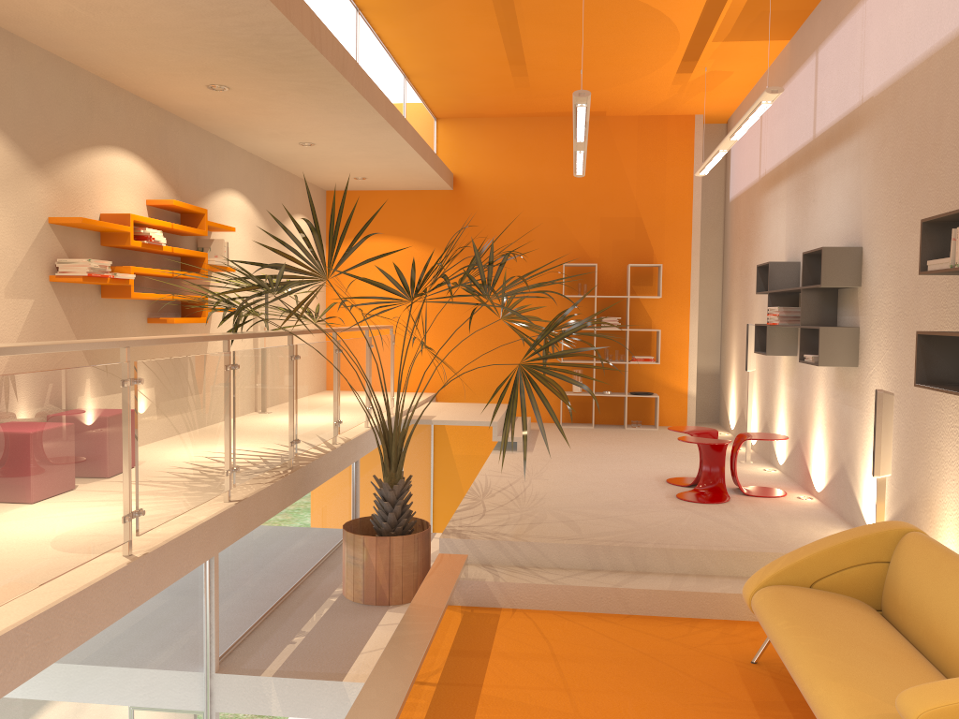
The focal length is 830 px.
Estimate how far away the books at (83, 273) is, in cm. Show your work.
Endpoints: (56, 273), (111, 272)
Actual size ≈ 34.6 cm
Apparent size = √((111 - 56)² + (273 - 272)²) = 55 px
Distance from the camera = focal length · actual size / apparent size = 830 · 34.6 / 55 = 522.1 cm
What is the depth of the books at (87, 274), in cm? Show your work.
Endpoints: (55, 274), (111, 275)
Actual size ≈ 35.2 cm
Apparent size = √((111 - 55)² + (275 - 274)²) = 56 px
Distance from the camera = focal length · actual size / apparent size = 830 · 35.2 / 56 = 521.7 cm
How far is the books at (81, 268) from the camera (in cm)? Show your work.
Endpoints: (57, 268), (110, 268)
Actual size ≈ 33.7 cm
Apparent size = 110 - 57 = 53 px
Distance from the camera = focal length · actual size / apparent size = 830 · 33.7 / 53 = 527.8 cm
